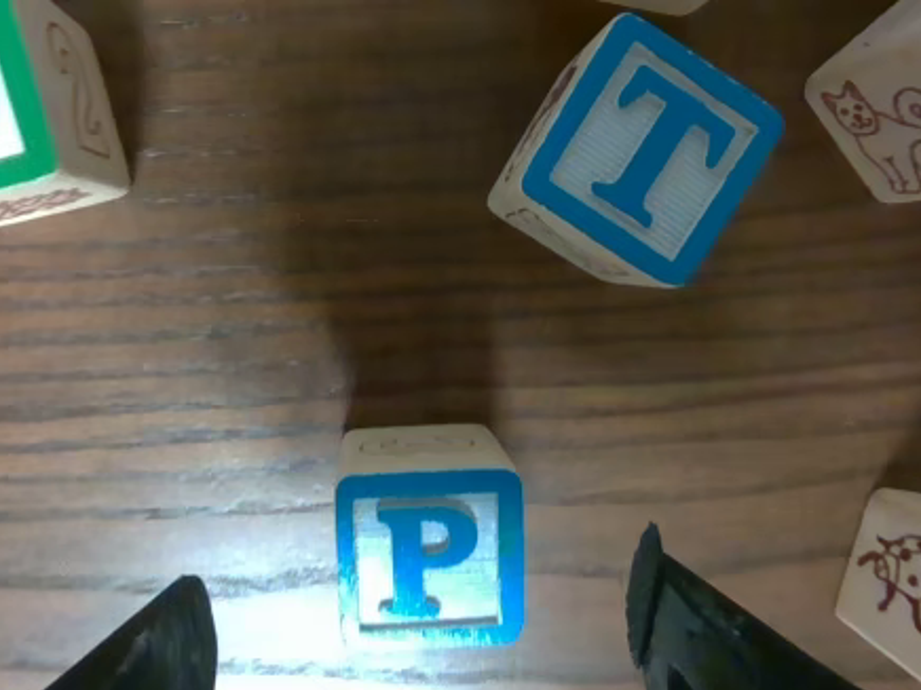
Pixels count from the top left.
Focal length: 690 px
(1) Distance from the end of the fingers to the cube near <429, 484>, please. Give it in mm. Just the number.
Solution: 22
